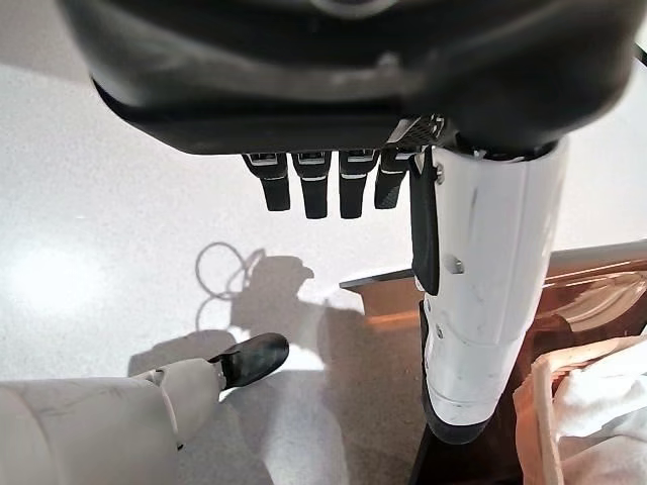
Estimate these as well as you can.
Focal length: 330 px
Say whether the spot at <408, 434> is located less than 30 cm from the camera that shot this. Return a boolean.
false

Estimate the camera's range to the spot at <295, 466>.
51.9 cm

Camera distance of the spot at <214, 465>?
49.6 cm

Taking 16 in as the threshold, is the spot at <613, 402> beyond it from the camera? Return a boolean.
false

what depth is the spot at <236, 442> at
51.2 cm

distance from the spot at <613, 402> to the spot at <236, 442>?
49.4 cm

